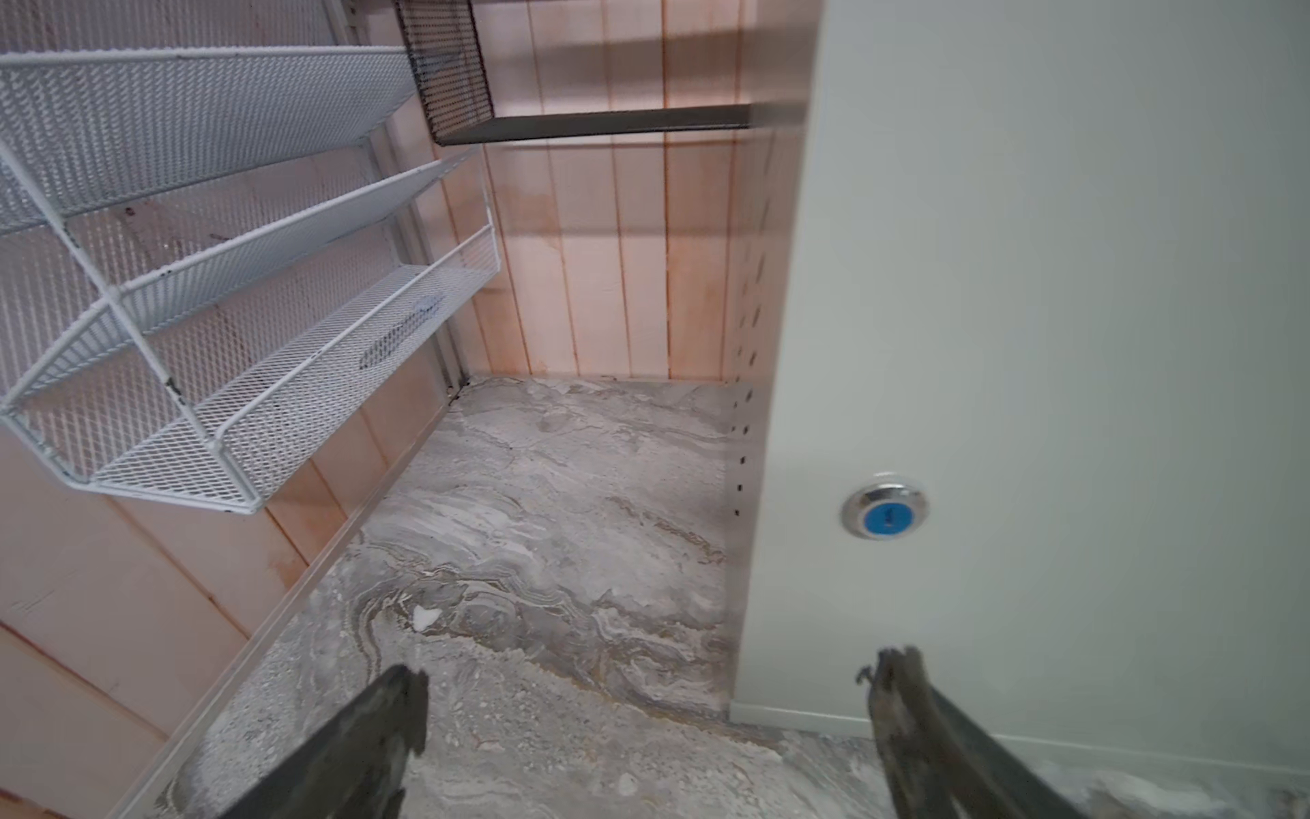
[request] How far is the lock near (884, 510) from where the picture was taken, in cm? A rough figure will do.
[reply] 16 cm
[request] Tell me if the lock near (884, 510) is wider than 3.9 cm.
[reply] no
